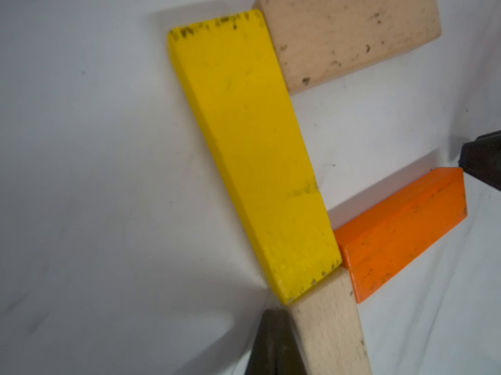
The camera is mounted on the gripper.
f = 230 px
Question: On the wrist camera, does the arm need to shift up or down to be pointed dead at the beige top block at 350,41? Use a full sentence.
Answer: In the gripper's camera frame, the direction toward the beige top block at 350,41 is up.

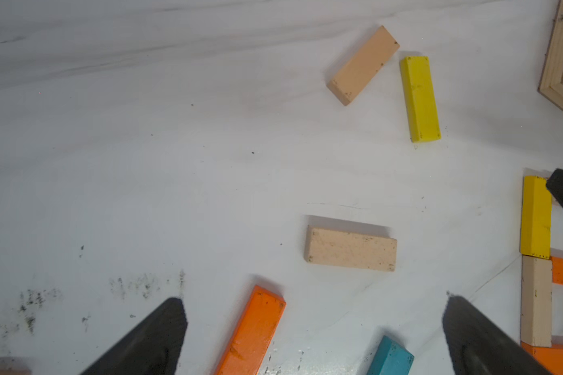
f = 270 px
Question: On the wrist camera, does the arm need to shift up or down to be pointed dead at the single teal-blue wooden block at 386,374? Use a full sentence.
Answer: In the gripper's camera frame, the direction toward the single teal-blue wooden block at 386,374 is down.

